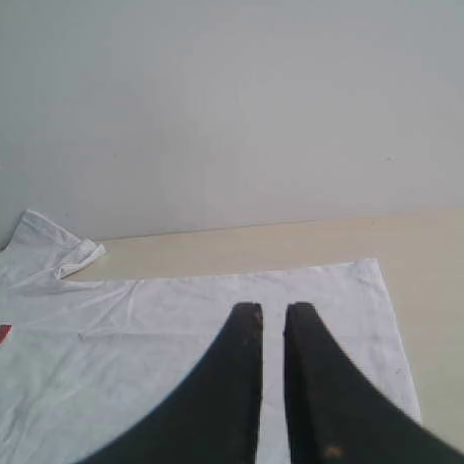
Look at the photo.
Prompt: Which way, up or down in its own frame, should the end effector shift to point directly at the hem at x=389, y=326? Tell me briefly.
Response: Shift down.

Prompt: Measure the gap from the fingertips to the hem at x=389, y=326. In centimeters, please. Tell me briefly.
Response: The hem at x=389, y=326 is 37.0 centimetres away.

